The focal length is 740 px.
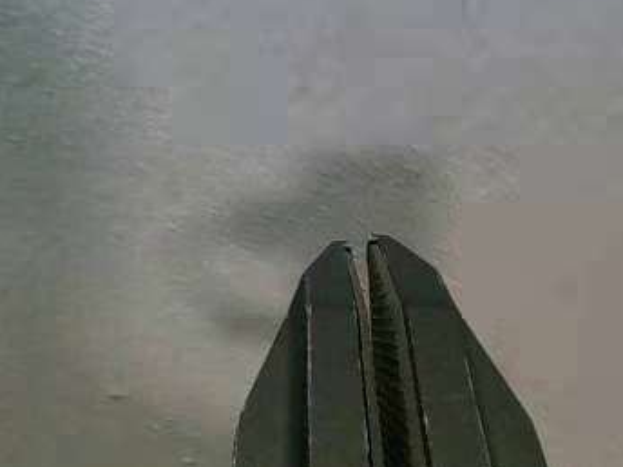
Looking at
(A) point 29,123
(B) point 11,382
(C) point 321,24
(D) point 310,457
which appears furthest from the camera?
(B) point 11,382

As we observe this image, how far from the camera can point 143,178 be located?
266mm

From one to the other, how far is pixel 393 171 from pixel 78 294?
15.3 cm

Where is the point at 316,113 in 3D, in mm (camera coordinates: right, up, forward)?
(1, 39, 233)

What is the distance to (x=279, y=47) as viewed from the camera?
0.728ft

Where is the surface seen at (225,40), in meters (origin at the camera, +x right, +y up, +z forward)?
(-0.027, 0.061, 0.225)

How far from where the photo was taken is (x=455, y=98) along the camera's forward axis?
21.7 centimetres

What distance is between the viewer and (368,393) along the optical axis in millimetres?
85

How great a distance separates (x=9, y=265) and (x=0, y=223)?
23mm

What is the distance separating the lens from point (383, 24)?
0.209 m

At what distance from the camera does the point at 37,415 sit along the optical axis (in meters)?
0.374

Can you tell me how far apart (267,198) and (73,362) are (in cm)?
14.4

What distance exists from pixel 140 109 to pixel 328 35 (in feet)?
0.242

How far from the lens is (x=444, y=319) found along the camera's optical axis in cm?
8.9

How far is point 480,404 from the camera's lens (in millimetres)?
79

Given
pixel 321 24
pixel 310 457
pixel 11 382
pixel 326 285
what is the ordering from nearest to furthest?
pixel 310 457 < pixel 326 285 < pixel 321 24 < pixel 11 382

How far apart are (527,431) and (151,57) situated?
0.190 m

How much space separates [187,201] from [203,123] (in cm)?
3.5

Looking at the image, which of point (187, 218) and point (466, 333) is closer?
point (466, 333)

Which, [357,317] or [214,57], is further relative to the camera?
[214,57]

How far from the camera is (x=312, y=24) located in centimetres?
21.5

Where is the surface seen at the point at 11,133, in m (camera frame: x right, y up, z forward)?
(-0.111, 0.037, 0.266)

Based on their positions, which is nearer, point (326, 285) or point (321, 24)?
point (326, 285)
